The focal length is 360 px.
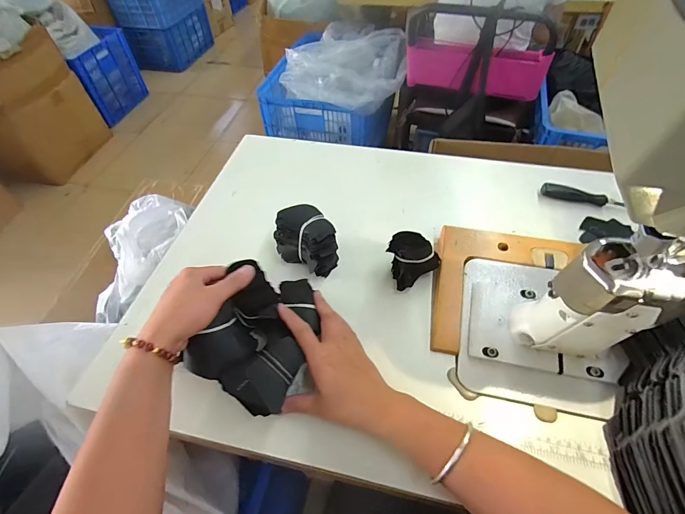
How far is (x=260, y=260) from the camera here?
0.529m

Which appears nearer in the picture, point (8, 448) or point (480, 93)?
point (8, 448)

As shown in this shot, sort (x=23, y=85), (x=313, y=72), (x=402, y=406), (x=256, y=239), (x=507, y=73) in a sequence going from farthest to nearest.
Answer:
(x=23, y=85)
(x=313, y=72)
(x=507, y=73)
(x=256, y=239)
(x=402, y=406)

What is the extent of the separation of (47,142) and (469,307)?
7.455 feet

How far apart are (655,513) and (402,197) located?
469 mm

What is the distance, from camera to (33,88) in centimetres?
171.3

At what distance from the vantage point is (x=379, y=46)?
1436 millimetres

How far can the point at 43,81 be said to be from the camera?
1744 millimetres

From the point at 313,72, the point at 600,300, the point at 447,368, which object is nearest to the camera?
the point at 600,300

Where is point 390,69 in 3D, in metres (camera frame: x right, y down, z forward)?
(0.181, -0.715, 1.364)

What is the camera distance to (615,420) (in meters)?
0.376

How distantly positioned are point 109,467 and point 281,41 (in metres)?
1.861

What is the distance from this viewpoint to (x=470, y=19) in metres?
1.048

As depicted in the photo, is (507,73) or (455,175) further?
(507,73)

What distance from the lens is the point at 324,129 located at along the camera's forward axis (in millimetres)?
1290

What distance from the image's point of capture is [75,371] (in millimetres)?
476

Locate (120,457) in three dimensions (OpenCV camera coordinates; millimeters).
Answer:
(-192, 174, 310)

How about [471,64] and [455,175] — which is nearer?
[455,175]

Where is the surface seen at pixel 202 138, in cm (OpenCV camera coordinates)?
(-85.0, -72.2, 217.6)

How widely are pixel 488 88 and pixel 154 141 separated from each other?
1826 mm

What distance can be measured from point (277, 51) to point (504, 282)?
1.719 m

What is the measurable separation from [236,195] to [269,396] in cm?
37.8

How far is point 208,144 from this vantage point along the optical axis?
2177 mm
